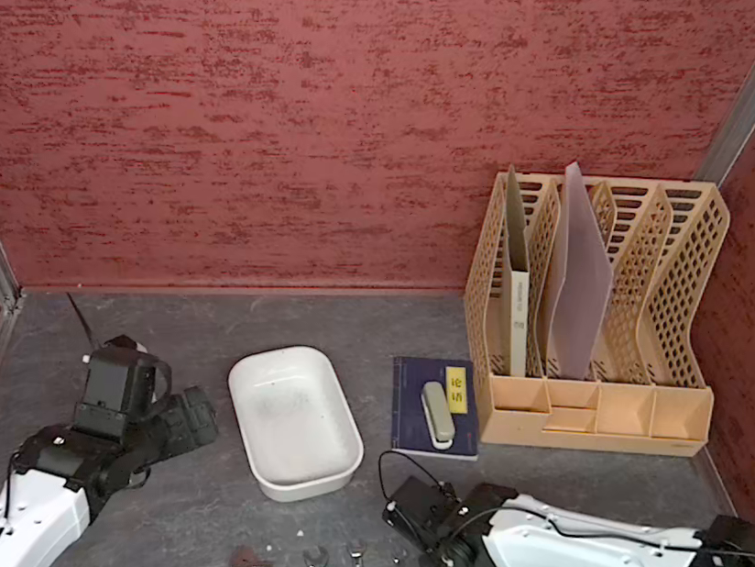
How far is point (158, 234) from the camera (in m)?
1.16
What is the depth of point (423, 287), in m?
1.27
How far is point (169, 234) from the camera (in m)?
1.17
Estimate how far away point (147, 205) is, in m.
1.12
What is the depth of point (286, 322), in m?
1.19
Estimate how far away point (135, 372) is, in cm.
63.0
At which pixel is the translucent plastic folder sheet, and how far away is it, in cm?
(580, 304), 97.5 cm
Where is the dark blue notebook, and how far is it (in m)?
(410, 431), 1.035 m
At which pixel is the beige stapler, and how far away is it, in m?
(433, 402), 1.035 m
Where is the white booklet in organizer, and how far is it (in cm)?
(521, 280), 85.8 cm
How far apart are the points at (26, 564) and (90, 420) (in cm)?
16.0
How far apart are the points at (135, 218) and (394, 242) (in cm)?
45.7
